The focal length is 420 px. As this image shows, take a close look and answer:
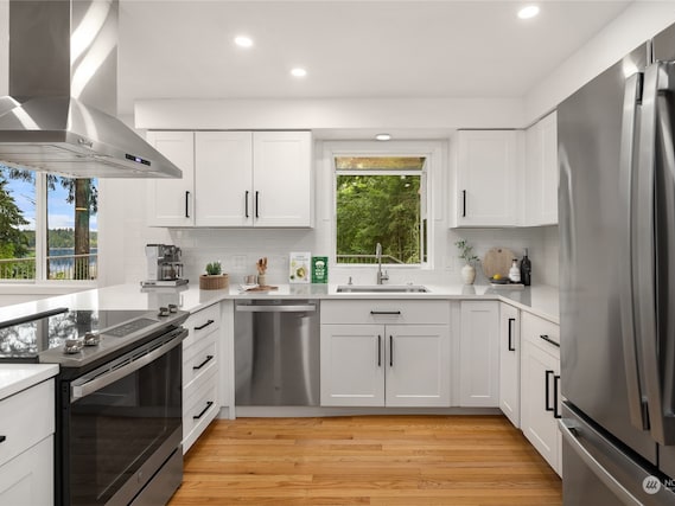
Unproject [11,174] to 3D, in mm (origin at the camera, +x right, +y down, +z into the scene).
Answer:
(-3137, -755, 4111)

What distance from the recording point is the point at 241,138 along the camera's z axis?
3422mm

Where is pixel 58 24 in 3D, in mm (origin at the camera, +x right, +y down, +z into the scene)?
(-1229, -1012, 1879)

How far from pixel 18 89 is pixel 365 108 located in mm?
2239

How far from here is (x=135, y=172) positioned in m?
2.35

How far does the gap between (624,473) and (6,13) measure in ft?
10.8

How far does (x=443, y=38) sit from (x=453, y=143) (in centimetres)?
127

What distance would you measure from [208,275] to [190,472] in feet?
4.72

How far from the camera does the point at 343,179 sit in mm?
3885

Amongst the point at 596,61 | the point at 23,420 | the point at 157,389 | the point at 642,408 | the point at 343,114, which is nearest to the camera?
the point at 642,408

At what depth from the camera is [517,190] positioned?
3335 millimetres

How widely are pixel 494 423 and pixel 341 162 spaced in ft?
8.23

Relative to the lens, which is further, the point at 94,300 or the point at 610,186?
the point at 94,300

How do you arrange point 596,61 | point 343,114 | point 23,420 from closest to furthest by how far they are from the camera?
point 23,420, point 596,61, point 343,114

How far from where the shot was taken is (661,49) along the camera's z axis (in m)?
0.97

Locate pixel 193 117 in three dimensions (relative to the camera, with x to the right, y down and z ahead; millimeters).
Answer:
(-1160, -1096, 3410)

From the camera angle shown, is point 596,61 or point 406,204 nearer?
point 596,61

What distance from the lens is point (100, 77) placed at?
2.07 m

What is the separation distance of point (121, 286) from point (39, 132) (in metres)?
2.05

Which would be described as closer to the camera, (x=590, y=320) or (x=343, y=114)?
(x=590, y=320)

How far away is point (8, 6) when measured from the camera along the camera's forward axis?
2062mm

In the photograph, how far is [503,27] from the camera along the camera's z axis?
88.4 inches

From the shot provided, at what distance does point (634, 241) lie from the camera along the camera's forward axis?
994 millimetres
